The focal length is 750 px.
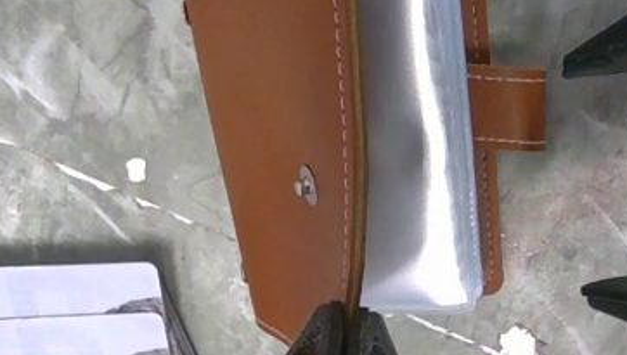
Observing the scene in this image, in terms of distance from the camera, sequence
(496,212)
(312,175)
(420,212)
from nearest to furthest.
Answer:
1. (312,175)
2. (420,212)
3. (496,212)

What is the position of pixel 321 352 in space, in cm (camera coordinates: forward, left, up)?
(11.2, -0.1, -2.7)

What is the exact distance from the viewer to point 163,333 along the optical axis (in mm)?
223

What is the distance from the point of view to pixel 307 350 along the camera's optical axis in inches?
4.49

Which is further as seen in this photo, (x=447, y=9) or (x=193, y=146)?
(x=193, y=146)

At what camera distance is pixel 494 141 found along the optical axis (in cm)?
19.1

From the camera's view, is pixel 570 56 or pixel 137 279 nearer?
pixel 570 56

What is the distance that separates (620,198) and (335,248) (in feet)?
0.333

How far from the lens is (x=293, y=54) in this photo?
148 millimetres

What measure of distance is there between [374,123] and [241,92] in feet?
0.102

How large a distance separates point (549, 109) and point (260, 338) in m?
0.111

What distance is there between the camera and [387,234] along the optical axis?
181 mm

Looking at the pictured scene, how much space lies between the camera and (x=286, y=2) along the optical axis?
14.6cm

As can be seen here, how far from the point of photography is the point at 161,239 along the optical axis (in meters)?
0.226

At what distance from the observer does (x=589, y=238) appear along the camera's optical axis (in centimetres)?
21.2

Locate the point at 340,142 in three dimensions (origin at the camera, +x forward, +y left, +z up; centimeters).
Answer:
(14.0, -0.5, 0.6)

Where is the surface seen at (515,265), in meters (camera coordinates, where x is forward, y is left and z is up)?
(0.217, -0.060, -0.026)

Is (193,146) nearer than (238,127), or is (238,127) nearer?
(238,127)

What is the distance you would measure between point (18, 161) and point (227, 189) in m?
0.067

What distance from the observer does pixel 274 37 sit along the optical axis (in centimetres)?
15.3

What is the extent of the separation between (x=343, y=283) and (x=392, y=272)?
38 mm

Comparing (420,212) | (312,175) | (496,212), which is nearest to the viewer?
(312,175)

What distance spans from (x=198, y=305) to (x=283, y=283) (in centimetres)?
5.9
